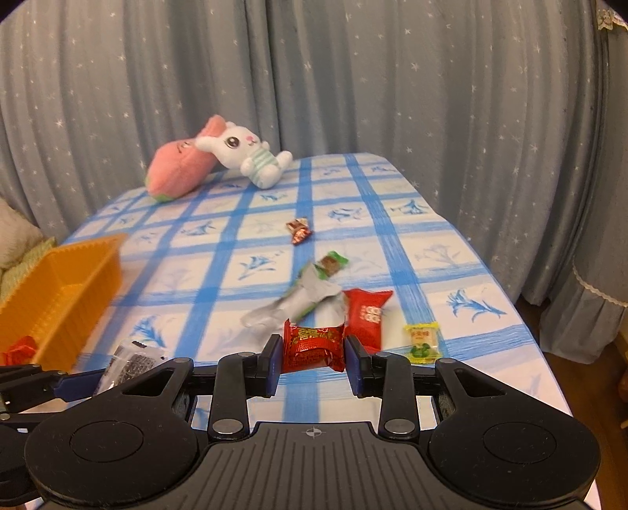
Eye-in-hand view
Compute the depth of the point at [161, 213] in camera coordinates.

568 mm

Which is the closer of the two, the point at [316, 261] or the point at [209, 146]?

the point at [316, 261]

Camera distance of the point at [205, 377]?

83 mm

